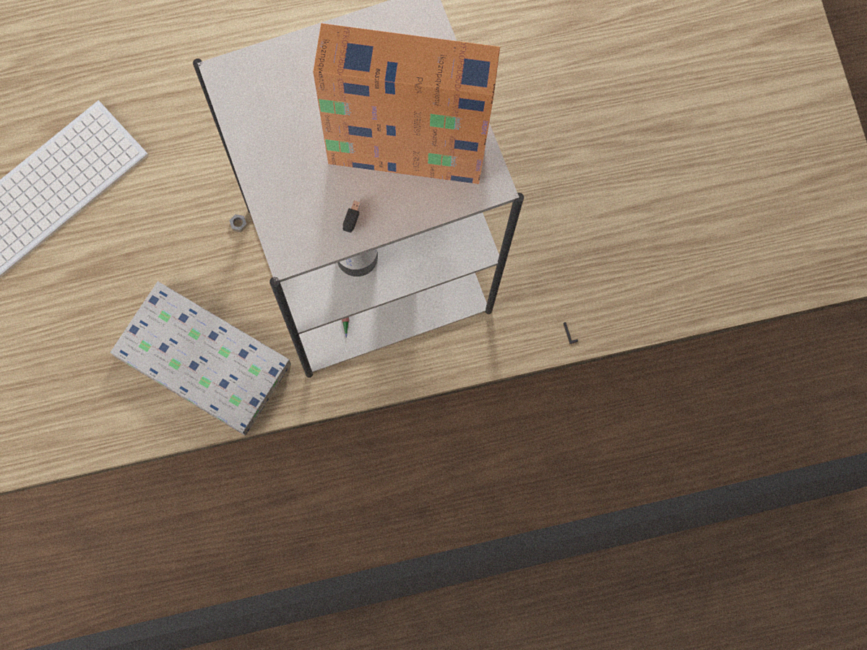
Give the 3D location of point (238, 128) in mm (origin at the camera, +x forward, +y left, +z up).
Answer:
(1642, 240, 242)

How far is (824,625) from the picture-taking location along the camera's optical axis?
2706 mm

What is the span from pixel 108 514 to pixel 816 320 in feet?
5.059

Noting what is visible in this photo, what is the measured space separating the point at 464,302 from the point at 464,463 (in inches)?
25.33

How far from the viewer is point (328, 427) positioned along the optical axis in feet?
9.101

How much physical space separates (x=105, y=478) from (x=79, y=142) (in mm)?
799

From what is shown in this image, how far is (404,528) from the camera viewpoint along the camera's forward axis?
2732mm

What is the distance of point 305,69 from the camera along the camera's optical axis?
1.661 meters

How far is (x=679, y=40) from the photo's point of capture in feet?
7.655

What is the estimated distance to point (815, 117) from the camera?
7.568ft

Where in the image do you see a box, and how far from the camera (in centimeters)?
[404,102], 140.8 centimeters

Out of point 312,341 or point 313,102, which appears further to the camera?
point 312,341

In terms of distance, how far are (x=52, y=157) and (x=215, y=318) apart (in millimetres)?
407

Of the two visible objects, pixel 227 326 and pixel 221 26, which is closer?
pixel 227 326

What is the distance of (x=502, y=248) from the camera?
6.027 ft

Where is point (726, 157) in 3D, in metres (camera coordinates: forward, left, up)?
(2.287, -0.504, 0.288)

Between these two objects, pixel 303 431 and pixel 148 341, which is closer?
pixel 148 341

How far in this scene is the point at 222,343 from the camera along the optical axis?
2154 mm
